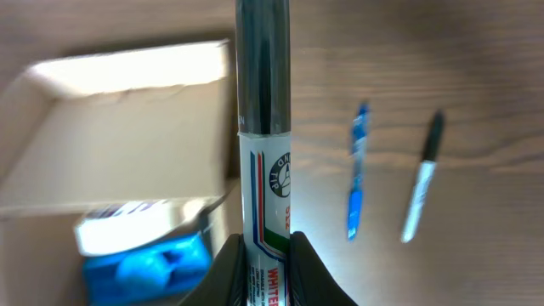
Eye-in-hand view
| the spot at (286, 106) range from camera | 0.078 m |
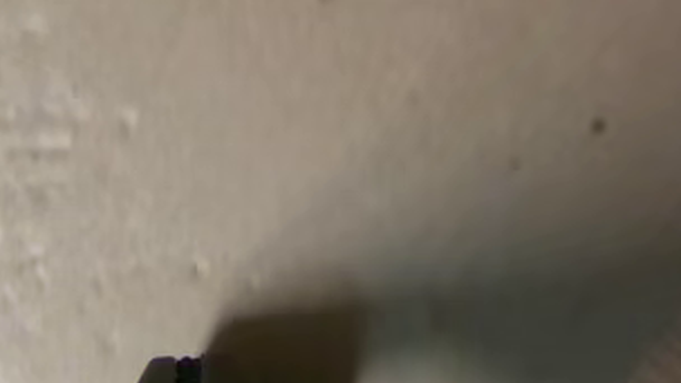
| the spot at (86, 372) range from camera | 0.110 m |
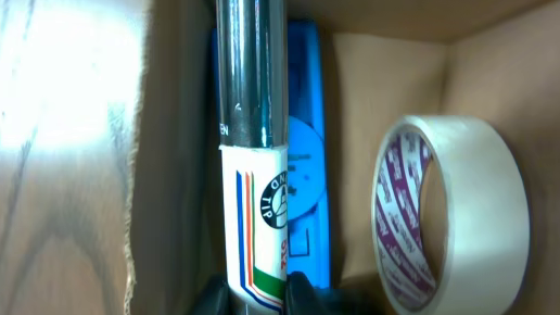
| the spot at (62, 135) range from camera | 0.196 m |
